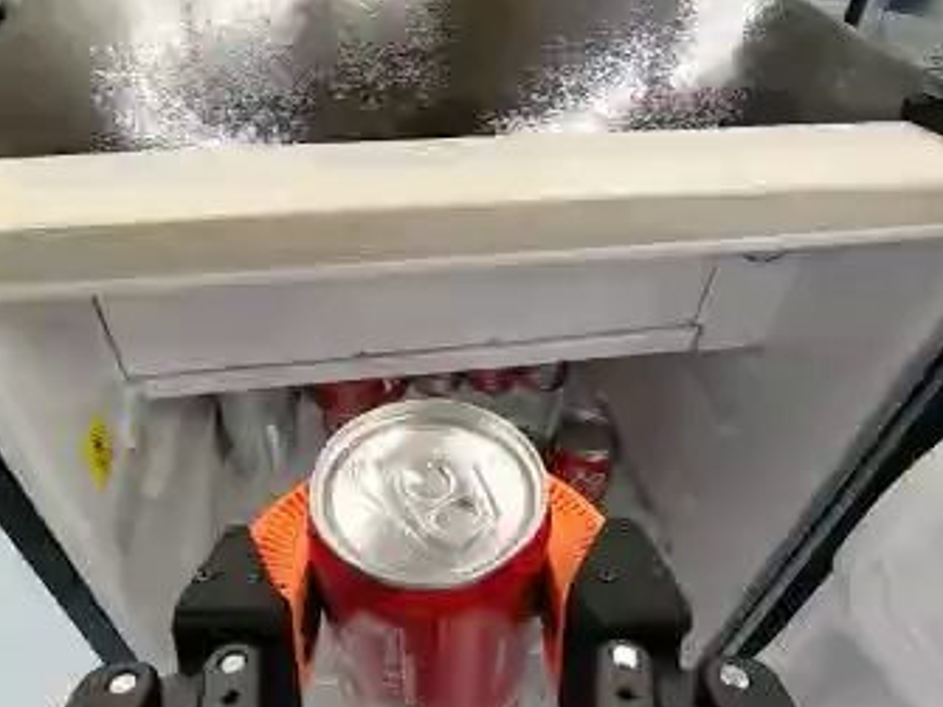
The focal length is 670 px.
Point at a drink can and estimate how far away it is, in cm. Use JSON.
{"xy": [426, 485], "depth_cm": 15.6}
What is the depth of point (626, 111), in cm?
28.1
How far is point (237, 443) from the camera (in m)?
0.623
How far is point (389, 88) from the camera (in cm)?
28.8
